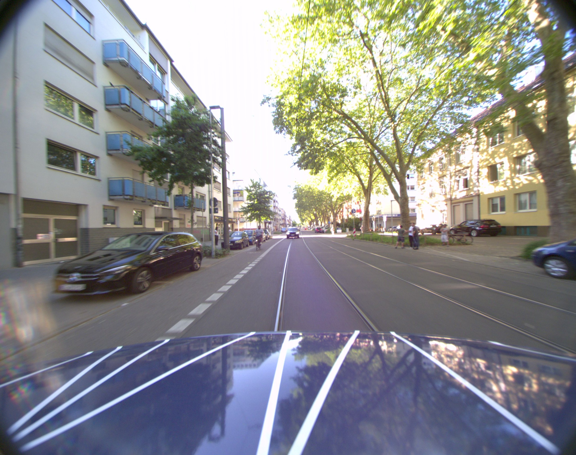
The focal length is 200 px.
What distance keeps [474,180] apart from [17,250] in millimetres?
36580

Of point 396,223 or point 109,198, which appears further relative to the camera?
point 396,223

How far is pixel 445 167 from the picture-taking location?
28.3m

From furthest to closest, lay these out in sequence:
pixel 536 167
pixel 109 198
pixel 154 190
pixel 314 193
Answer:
pixel 314 193 > pixel 154 190 > pixel 109 198 > pixel 536 167

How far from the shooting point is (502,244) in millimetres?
13560

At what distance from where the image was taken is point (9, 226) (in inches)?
320

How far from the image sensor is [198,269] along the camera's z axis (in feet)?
26.6

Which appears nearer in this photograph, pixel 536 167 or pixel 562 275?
pixel 562 275

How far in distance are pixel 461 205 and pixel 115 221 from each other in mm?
35504

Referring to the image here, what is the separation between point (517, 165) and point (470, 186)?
5.17 m

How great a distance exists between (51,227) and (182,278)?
8.36 m

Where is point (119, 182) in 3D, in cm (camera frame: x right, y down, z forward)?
(-1023, -286, 1220)

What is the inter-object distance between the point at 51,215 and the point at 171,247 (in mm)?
8363

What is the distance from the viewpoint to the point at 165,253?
6.02m

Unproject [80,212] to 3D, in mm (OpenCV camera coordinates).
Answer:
(-11381, -967, 11036)

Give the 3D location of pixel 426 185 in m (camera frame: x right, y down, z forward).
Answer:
(22.06, -7.16, 32.47)

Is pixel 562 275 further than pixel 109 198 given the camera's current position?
No

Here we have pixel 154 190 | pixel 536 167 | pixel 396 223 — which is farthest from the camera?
pixel 396 223

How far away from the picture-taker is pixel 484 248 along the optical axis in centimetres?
1205

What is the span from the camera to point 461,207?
1012 inches

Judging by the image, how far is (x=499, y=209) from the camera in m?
20.7

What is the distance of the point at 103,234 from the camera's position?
12.0 m

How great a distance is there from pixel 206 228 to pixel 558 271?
2634cm
